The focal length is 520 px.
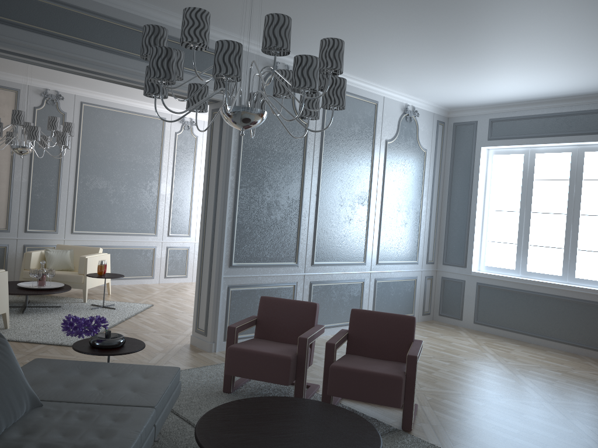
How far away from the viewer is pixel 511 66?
186 inches

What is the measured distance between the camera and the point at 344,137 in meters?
5.47

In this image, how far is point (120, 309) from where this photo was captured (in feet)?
19.5

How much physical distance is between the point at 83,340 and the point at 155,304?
10.9 ft

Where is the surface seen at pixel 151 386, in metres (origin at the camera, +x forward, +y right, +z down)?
(2.53, -0.72, 0.84)

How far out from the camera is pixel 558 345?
5612 mm

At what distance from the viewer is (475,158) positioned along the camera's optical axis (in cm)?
646

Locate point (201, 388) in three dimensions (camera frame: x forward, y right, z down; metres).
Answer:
(3.58, -0.67, 1.20)

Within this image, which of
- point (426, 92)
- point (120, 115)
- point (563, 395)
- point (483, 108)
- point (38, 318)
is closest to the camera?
point (563, 395)

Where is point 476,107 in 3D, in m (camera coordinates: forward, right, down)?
(6.40, 2.19, -1.33)

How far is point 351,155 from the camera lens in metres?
5.56

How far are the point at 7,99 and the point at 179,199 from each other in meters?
2.76

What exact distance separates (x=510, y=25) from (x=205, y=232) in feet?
9.75

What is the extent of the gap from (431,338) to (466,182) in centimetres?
205

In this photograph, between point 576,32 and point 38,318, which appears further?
point 38,318

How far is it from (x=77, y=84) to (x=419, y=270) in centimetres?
506

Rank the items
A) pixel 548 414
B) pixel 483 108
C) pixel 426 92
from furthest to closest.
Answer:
pixel 483 108, pixel 426 92, pixel 548 414

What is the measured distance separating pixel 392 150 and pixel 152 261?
4173 millimetres

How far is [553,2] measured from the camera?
3.32 m

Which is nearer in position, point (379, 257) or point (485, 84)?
point (485, 84)

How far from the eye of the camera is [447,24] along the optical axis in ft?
12.6

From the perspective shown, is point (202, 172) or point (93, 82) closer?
point (93, 82)

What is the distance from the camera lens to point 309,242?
5214mm
